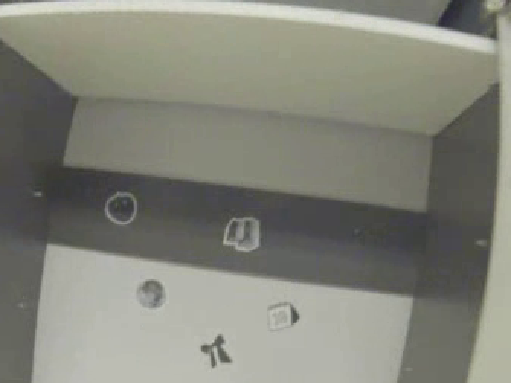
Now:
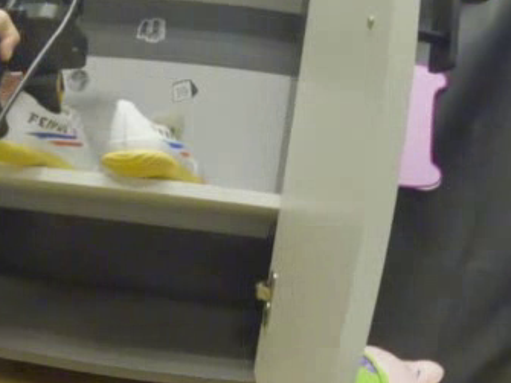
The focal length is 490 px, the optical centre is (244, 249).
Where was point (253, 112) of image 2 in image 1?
[367, 342]
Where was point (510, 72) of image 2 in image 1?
out of view
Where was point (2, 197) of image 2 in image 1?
out of view
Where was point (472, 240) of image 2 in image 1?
out of view
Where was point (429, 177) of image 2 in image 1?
out of view
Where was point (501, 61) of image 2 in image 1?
out of view
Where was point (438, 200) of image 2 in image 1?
out of view
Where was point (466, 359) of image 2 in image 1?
out of view
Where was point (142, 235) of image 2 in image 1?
out of view
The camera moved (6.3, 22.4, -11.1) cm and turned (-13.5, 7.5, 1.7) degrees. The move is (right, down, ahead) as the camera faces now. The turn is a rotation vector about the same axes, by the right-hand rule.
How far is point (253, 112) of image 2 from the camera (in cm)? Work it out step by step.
In image 1: (367, 342)
Lens distortion: too large to triangulate
Estimated depth ~ 71.9 cm
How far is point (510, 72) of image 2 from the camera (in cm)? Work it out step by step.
In image 1: out of view, so can't triangulate
Estimated depth ~ 98.3 cm
